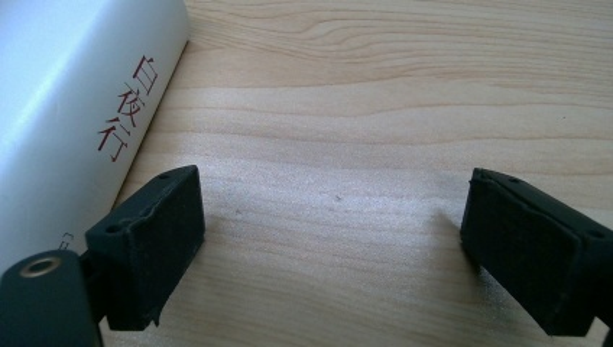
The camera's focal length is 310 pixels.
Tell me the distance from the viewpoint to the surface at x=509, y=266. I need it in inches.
2.9 inches
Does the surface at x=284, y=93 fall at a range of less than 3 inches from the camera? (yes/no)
no
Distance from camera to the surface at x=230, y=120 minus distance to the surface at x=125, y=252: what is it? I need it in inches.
2.4 inches
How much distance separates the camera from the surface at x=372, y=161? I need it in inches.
4.4 inches
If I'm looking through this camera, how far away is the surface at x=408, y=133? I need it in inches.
4.7 inches
